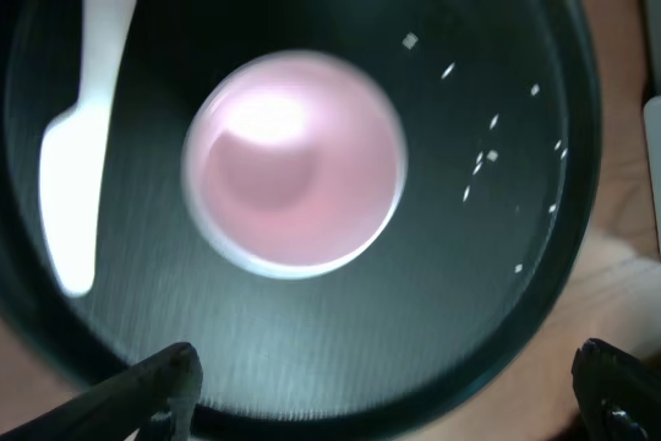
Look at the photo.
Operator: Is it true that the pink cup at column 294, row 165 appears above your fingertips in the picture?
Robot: yes
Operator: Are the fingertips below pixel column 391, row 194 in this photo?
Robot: yes
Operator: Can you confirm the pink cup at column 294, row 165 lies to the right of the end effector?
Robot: no
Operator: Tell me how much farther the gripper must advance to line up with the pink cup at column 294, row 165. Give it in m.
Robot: roughly 0.130 m
